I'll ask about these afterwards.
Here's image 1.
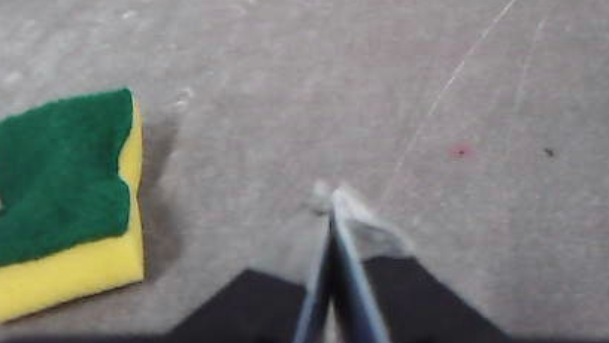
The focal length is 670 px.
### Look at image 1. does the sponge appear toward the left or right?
left

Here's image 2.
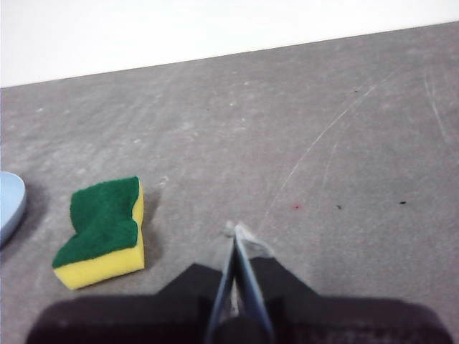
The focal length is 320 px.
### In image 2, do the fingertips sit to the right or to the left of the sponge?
right

